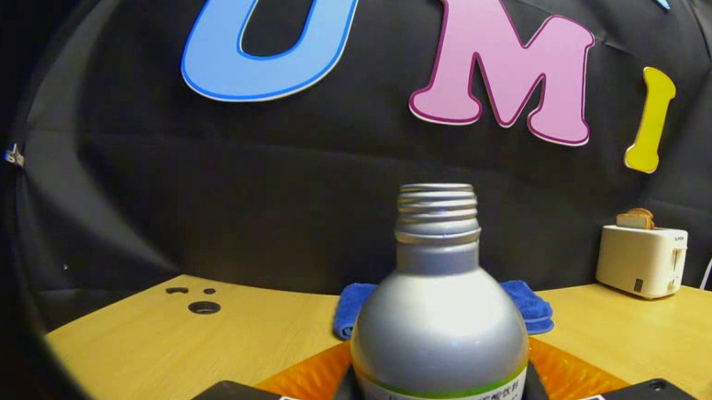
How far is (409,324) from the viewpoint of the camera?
0.073 metres

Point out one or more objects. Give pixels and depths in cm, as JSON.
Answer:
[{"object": "bottle", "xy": [439, 343], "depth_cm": 6.7}]

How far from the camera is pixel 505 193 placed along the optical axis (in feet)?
1.474

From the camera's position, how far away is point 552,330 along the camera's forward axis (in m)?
0.323

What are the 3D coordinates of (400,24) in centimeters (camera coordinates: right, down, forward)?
(4.8, -31.3, 38.3)

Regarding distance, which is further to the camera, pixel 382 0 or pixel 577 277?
pixel 577 277

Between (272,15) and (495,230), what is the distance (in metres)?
0.571

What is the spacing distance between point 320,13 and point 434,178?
35.9 centimetres

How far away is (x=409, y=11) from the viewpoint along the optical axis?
0.378m

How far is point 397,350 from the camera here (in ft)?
0.232

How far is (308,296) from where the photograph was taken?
0.513 m

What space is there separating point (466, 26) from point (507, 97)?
0.156m

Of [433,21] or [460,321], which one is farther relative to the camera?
[433,21]

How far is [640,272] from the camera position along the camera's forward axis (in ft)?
1.191

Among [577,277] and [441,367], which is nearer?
[441,367]

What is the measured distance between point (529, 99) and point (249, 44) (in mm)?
472

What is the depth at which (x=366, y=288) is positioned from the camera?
47.9 cm

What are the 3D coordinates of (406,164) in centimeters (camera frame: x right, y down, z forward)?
(7.5, -6.1, 43.7)
